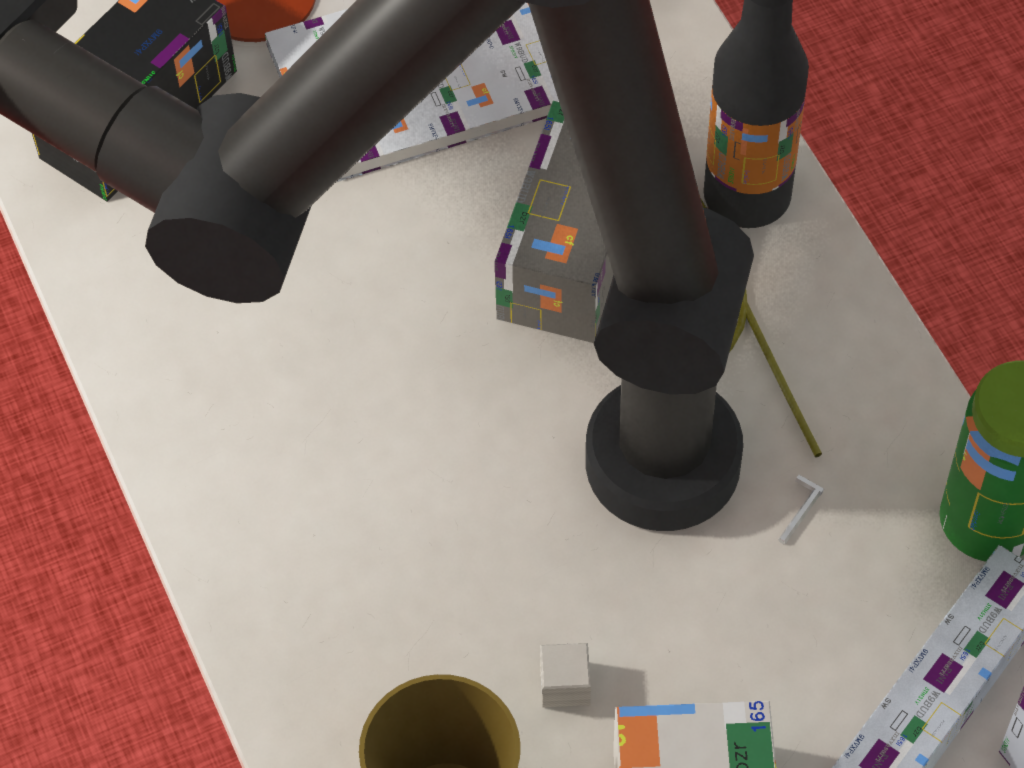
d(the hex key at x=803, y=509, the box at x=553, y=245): 0.2 m
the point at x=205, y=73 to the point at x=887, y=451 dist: 0.5 m
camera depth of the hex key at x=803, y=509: 1.6 m
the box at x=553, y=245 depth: 1.6 m
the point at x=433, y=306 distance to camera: 1.7 m
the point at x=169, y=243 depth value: 1.3 m
